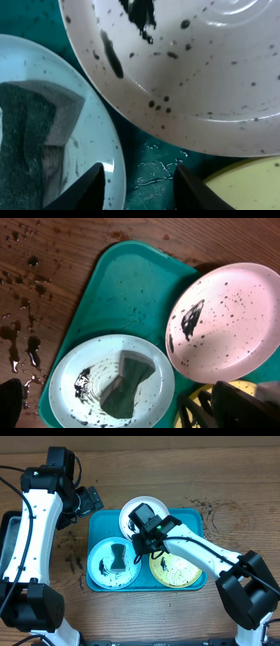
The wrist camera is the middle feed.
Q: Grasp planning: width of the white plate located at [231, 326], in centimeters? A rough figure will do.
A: The white plate located at [231, 326] measures 19 centimeters across.
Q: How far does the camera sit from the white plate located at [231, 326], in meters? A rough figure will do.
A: The range from the camera to the white plate located at [231, 326] is 0.30 meters.
